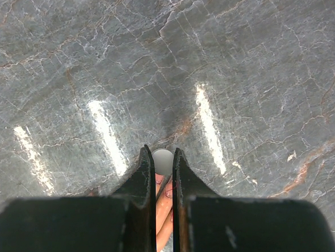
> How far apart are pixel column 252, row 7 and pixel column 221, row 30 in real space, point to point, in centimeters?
2.6 centimetres
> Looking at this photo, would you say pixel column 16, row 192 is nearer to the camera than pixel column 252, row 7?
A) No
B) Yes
A)
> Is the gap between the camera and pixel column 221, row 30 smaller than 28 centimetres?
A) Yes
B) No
A)
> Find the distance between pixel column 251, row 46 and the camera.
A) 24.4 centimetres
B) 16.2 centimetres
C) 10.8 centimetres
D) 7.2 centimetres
B)
